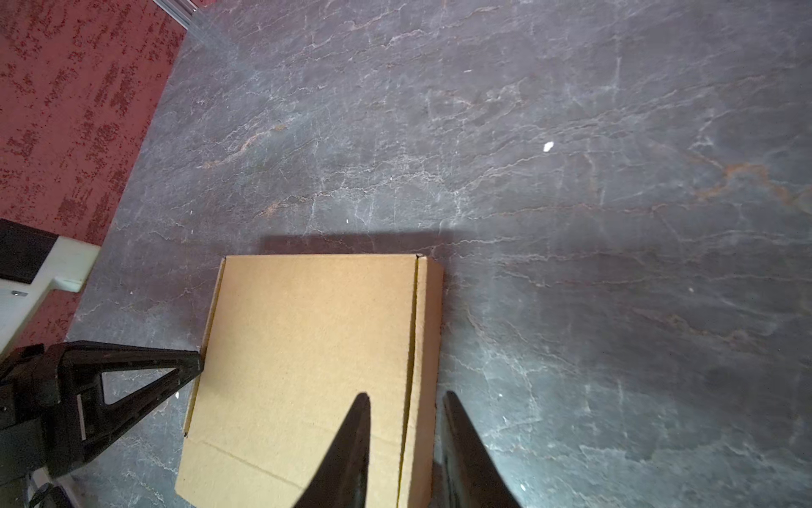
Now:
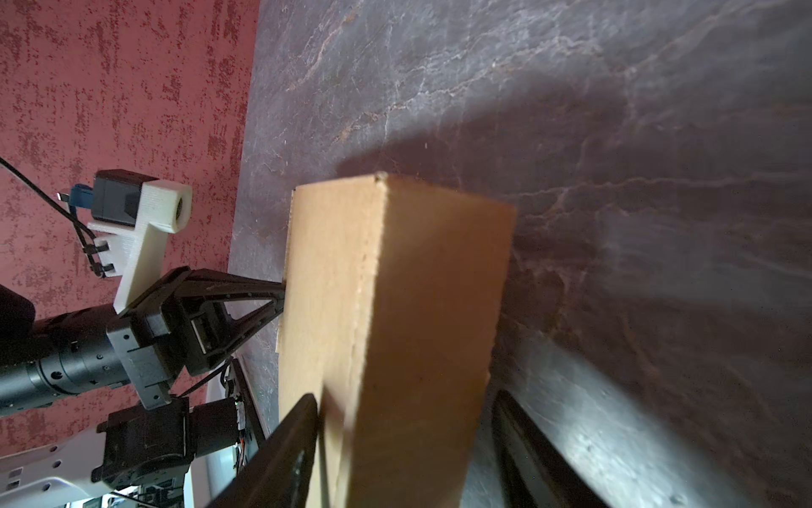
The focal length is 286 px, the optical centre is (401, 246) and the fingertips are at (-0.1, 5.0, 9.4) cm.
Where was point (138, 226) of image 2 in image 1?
[37, 280]
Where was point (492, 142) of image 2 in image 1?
[393, 221]
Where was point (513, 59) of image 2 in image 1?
[402, 177]
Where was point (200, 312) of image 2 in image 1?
[92, 384]
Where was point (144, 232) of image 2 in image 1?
[44, 287]
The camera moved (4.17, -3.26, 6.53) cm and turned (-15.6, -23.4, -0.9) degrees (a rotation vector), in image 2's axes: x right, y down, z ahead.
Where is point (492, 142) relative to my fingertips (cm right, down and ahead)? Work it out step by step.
Same point in image 1: (393, 221)
Lens distortion: small
Corrected for the turn = (393, 221) rotated by (15.6, 23.4, 0.9) degrees = (521, 133)
Shift in x = 521 - 492 = 29 px
Pixels from centre = 521 - 401 = 120 px
Depth = (focal length * move right - pixels from centre * move ahead) / shift = (286 * 4.17 - 120 * 6.53) / 29 = (1192.62 - 783.6) / 29 = 409.02 / 29 = 14.1 cm
Right of the camera: about 4.5 cm
Down from the camera: about -4.8 cm
Offset = (right, down, depth) - fingertips = (4.5, -4.8, 14.1) - (-0.1, 5.0, 9.4) = (4.6, -9.8, 4.7) cm
Between the fingers? no
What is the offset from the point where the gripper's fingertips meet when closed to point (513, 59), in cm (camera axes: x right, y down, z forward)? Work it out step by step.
Same point in image 1: (402, 177)
Lens distortion: small, but non-square pixels can throw off triangulation
Depth by eye: about 13.9 cm
Right of the camera: about 5.5 cm
Down from the camera: about -8.5 cm
Offset = (right, down, depth) - fingertips = (5.5, -8.5, 13.9) - (-0.1, 5.0, 9.4) = (5.6, -13.5, 4.5) cm
Between the fingers? no
